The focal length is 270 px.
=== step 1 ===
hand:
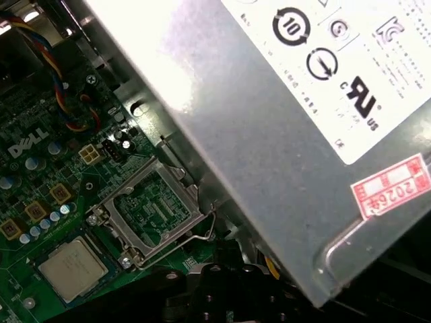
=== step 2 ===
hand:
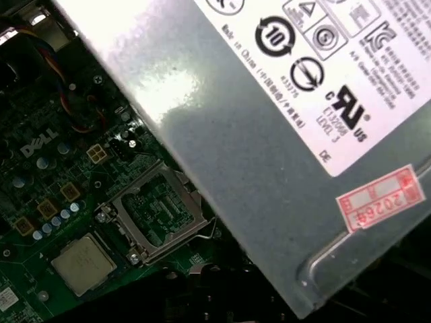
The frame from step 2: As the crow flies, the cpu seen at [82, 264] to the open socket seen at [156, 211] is 5.9 centimetres.
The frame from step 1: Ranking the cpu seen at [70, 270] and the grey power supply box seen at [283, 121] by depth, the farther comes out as the cpu.
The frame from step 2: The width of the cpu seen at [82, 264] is 3.3 centimetres.
